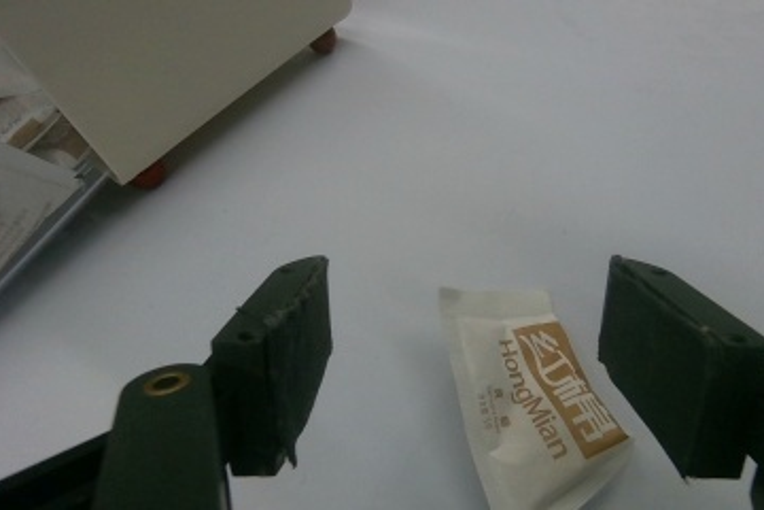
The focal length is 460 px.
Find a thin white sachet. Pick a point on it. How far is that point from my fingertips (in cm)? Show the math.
Where the fingertips would meet: at (460, 281), depth ≈ 11.2 cm
Thin white sachet: at (548, 438), depth ≈ 12.0 cm
Ahead = object depth - fingertip depth = 12.0 - 11.2 = 0.8 cm
Right of the fingertips ≈ 2.4 cm
Down from the fingertips ≈ 4.2 cm
Straight-line distance = √(ahead² + right² + down²) = √(0.8² + 2.4² + 4.2²) = 4.9 cm
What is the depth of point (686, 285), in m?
0.084
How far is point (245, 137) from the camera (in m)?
0.227
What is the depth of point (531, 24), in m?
0.267
